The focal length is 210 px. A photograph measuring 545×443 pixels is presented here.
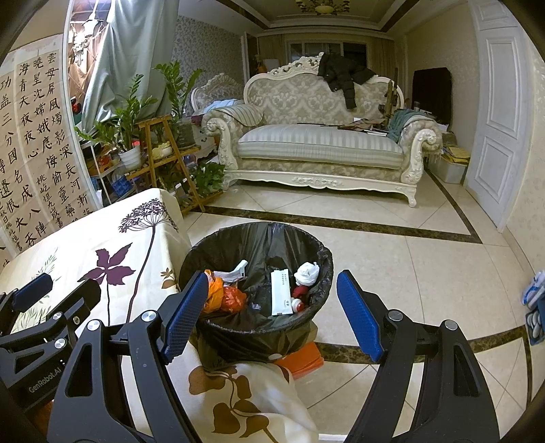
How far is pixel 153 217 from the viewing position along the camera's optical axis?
37.0cm

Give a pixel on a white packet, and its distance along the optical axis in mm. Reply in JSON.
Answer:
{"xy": [280, 291], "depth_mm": 372}

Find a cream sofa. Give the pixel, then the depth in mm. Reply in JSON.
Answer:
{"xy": [324, 146], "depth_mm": 1387}

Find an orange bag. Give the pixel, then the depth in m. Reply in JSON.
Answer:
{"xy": [227, 297], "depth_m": 0.350}

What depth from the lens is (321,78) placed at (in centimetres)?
169.0

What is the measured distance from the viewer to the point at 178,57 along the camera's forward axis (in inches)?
80.78

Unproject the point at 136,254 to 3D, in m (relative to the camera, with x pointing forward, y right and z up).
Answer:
(0.288, -0.224, -0.056)

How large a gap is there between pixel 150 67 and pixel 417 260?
228.5 cm

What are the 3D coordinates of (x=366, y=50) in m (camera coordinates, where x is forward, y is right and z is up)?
(3.535, 2.294, 4.173)

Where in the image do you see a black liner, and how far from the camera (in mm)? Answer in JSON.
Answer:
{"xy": [316, 252], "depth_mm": 397}

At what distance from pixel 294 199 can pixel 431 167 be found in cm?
194.6

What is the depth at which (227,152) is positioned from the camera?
1.636m

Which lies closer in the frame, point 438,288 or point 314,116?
point 438,288

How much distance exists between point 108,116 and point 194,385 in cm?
153.6

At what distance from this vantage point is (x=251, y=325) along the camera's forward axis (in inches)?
10.79

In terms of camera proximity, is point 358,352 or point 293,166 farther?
point 293,166

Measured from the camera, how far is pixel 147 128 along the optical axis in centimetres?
101.5

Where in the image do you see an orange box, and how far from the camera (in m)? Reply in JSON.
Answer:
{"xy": [302, 357], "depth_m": 0.506}

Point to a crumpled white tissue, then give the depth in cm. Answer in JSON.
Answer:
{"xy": [306, 272], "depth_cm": 37.4}

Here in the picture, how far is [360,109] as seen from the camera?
66.17 inches

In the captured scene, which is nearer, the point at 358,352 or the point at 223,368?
the point at 223,368

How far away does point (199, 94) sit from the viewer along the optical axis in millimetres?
2628

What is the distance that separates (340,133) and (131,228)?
57.30 inches
